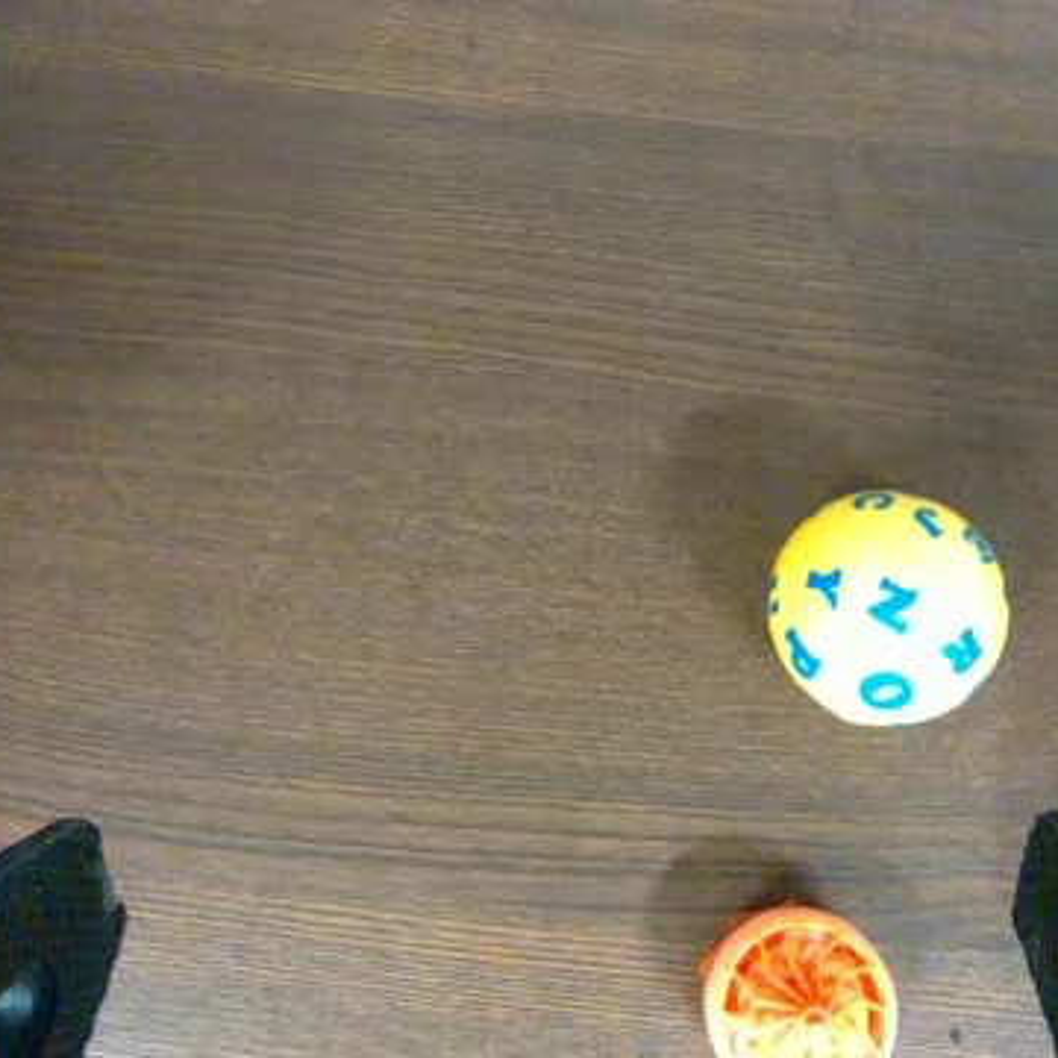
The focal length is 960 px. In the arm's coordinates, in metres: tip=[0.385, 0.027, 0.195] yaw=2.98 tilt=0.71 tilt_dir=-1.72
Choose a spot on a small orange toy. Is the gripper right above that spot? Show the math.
Small orange toy: pixel (797, 983)
Where the gripper would land: (576, 810)
Error right in the picture ≈ 0.061 m
Error up in the picture ≈ -0.045 m
Picture right, in the arm's axes = (cos(yaw), sin(yaw)) = (cos(2.98), sin(2.98)) = (-0.987, 0.161)
Picture up, in the arm's axes = (-sin(yaw), cos(yaw)) = (-0.161, -0.987)
Move = error right * picture right + error up * picture up = 0.061 * (-0.987, 0.161) + (-0.045) * (-0.161, -0.987) = (-0.053, 0.054) m
New position = tip + move = (0.385, 0.027) + (-0.053, 0.054) = (0.332, 0.081) m
Distance to move = sqrt((-0.053)^2 + 0.054^2) = 0.076 m
Lined up (within 0.02 m)? 0.076 >= 0.02, so no
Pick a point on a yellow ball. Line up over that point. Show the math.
Yellow ball: pixel (889, 612)
Where the gripper would land: (576, 810)
Error right in the picture ≈ 0.080 m
Error up in the picture ≈ 0.051 m
Picture right, in the arm's axes = (cos(yaw), sin(yaw)) = (cos(2.98), sin(2.98)) = (-0.987, 0.161)
Picture up, in the arm's axes = (-sin(yaw), cos(yaw)) = (-0.161, -0.987)
Move = error right * picture right + error up * picture up = 0.080 * (-0.987, 0.161) + 0.051 * (-0.161, -0.987) = (-0.087, -0.037) m
New position = tip + move = (0.385, 0.027) + (-0.087, -0.037) = (0.298, -0.010) m
Distance to move = sqrt((-0.087)^2 + (-0.037)^2) = 0.095 m
Lined up before the move (within 0.02 m)? 0.095 >= 0.02, so no
